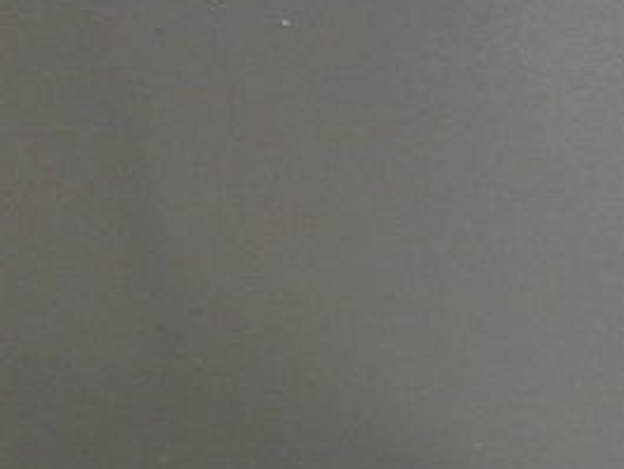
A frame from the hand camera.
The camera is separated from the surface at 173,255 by 10 in.
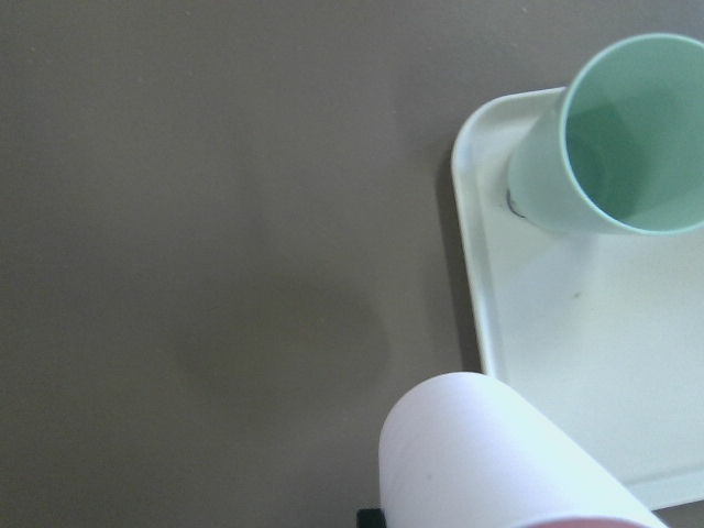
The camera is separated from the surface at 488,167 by 11 in.
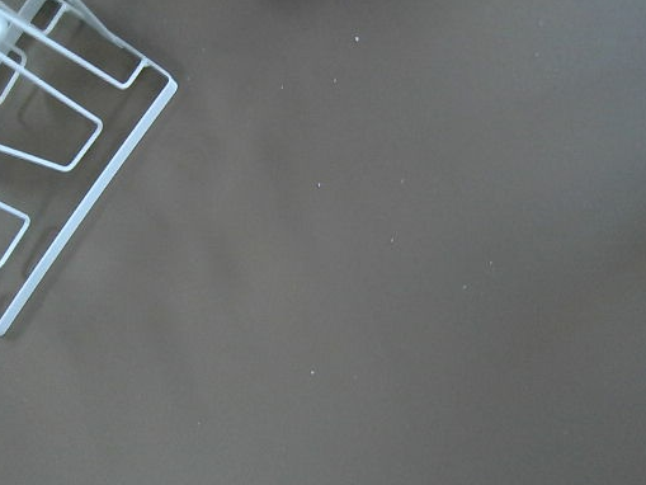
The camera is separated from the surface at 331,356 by 16 in.
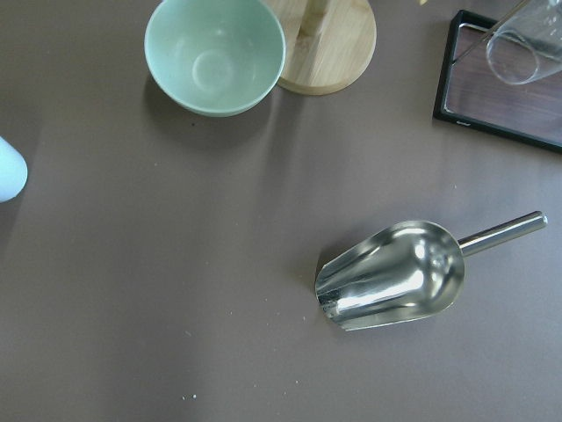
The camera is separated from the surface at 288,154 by 18 in.
